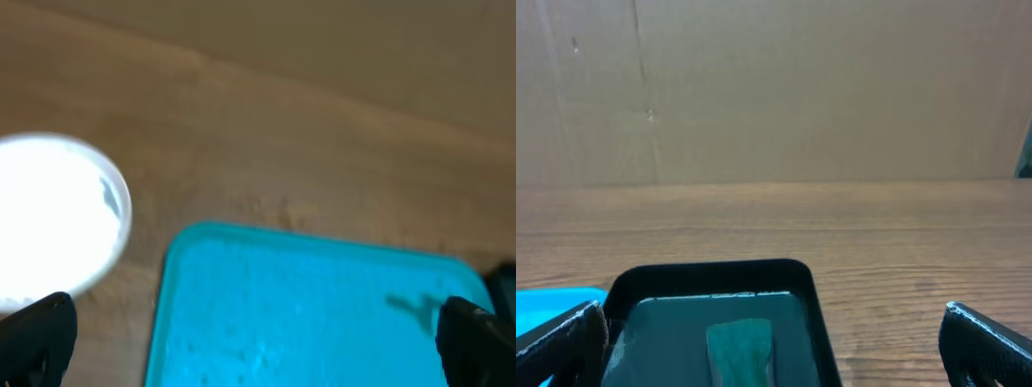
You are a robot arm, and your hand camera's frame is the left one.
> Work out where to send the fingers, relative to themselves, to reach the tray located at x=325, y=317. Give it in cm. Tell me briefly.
Approximately 7.5 cm right, 24.6 cm down and 23.5 cm forward.
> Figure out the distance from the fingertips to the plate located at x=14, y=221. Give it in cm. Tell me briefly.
The plate located at x=14, y=221 is 36.8 cm away.
